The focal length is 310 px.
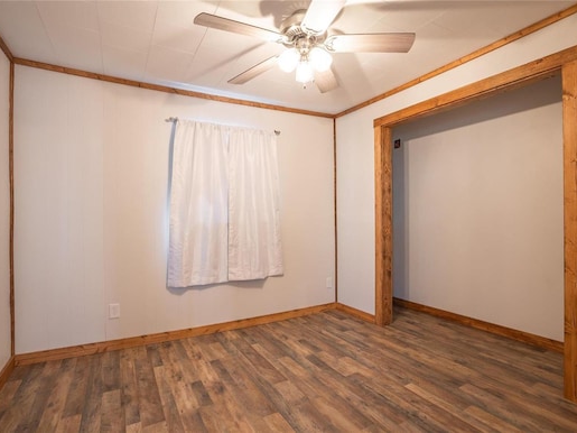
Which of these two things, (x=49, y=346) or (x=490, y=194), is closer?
(x=49, y=346)

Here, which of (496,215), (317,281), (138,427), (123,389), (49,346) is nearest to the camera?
(138,427)

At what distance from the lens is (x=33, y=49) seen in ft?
7.54

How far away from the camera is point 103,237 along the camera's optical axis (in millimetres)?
2713

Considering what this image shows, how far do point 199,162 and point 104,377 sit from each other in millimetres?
1920

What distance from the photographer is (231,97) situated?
3.25 m

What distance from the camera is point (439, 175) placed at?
3616 mm

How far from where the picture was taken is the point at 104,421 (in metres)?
1.80

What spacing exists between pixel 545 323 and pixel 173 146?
372 centimetres

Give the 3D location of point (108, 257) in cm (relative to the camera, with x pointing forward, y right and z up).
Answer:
(273, -157, -36)

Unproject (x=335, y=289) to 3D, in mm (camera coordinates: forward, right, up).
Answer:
(3933, 593, -926)

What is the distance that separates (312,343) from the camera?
2.86 m

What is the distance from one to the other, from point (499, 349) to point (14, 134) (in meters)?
4.33

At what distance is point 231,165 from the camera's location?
3202 millimetres

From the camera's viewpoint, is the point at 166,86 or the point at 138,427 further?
the point at 166,86

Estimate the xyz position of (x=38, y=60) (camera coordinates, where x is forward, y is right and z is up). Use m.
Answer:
(2.46, -1.95, 1.22)

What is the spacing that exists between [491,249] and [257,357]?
251 centimetres

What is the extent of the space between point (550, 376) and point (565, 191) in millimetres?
1337

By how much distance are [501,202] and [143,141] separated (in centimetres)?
347

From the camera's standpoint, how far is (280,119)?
3.57 metres

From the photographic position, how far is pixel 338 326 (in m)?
3.29

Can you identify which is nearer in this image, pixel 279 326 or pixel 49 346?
pixel 49 346

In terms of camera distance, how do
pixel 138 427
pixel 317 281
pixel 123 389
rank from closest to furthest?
pixel 138 427 < pixel 123 389 < pixel 317 281
